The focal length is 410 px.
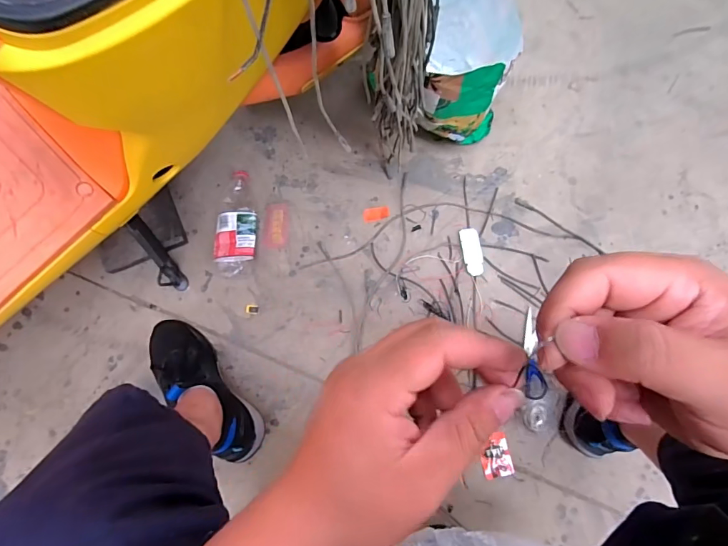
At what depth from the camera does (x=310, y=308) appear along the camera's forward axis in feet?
2.515

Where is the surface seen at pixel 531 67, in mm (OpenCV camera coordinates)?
(354, -434, 867)

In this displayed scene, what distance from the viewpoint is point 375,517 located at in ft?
0.546

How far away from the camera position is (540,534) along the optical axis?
2.239 feet

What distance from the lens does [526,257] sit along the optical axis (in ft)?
2.565

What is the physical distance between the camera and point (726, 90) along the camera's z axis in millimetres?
864

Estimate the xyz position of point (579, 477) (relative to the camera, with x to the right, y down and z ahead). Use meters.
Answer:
(0.368, 0.350, 0.702)

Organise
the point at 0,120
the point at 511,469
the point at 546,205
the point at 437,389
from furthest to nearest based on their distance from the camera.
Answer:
the point at 546,205, the point at 511,469, the point at 0,120, the point at 437,389

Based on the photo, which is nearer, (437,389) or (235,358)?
(437,389)

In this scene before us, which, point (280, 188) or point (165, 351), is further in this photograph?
point (280, 188)

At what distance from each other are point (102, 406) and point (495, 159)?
76.7 centimetres

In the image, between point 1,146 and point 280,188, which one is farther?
point 280,188

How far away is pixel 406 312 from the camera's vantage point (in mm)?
767

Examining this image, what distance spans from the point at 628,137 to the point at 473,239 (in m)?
0.399

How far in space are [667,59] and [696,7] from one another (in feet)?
0.575

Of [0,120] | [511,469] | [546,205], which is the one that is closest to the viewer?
[0,120]

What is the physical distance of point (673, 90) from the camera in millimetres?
864

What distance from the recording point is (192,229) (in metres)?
0.812

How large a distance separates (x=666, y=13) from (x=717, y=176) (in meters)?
0.391

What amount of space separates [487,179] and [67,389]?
88.7 cm

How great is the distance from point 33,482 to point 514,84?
958 mm

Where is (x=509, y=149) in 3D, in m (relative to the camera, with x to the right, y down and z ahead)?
(0.297, -0.253, 0.838)

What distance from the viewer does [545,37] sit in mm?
885
